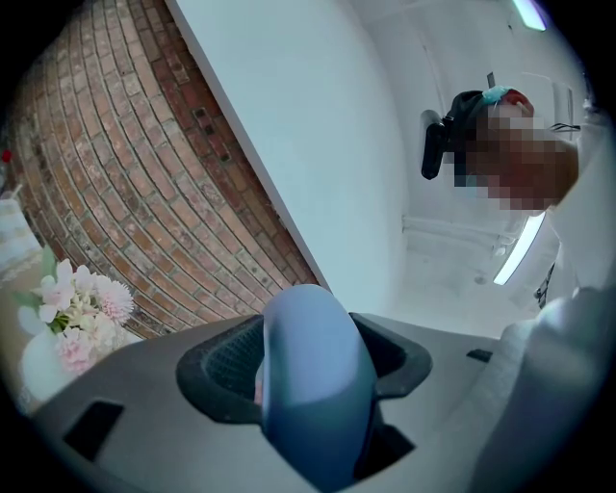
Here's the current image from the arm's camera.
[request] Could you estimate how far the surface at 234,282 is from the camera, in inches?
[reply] 23.7 inches
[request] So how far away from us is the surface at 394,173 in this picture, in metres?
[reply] 1.199 metres
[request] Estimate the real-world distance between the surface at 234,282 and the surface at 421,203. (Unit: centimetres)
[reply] 219.9 centimetres
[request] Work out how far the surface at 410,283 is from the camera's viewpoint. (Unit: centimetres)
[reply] 212.6 centimetres
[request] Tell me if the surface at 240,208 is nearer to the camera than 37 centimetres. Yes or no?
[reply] no
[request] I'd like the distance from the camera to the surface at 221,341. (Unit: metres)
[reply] 0.064 metres
